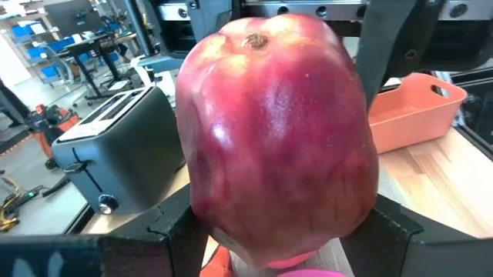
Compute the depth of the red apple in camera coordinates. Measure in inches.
around 2.4 in

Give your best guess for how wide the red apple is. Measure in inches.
around 2.1 in

